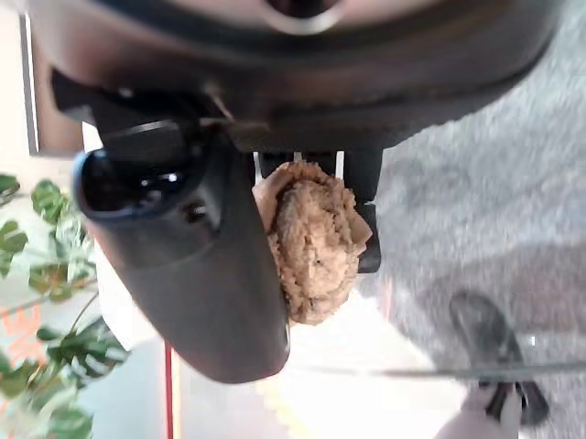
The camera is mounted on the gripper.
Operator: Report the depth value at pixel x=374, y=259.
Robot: Estimated at 13 cm.
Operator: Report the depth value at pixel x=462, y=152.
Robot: Estimated at 47 cm.
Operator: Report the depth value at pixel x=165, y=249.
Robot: Estimated at 6 cm.
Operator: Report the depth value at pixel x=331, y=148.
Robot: Estimated at 8 cm.
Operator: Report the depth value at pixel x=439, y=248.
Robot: Estimated at 49 cm.
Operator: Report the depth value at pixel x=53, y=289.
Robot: Estimated at 113 cm.
